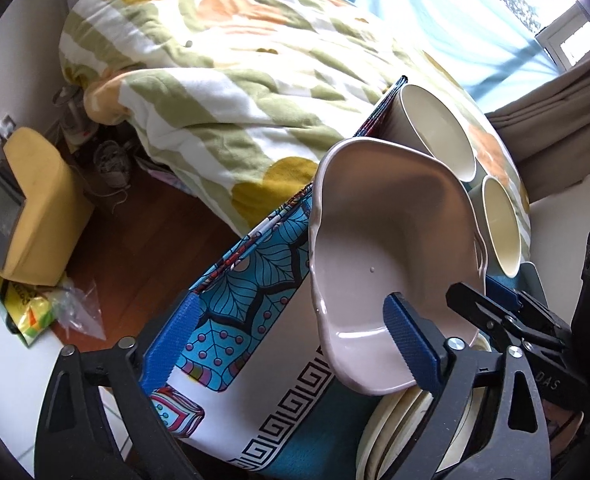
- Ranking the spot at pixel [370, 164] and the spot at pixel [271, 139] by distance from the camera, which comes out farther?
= spot at pixel [271, 139]
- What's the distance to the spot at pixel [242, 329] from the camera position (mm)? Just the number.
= 146
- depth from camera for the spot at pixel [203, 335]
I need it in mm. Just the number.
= 136
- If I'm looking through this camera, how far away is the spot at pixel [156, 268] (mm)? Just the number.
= 789
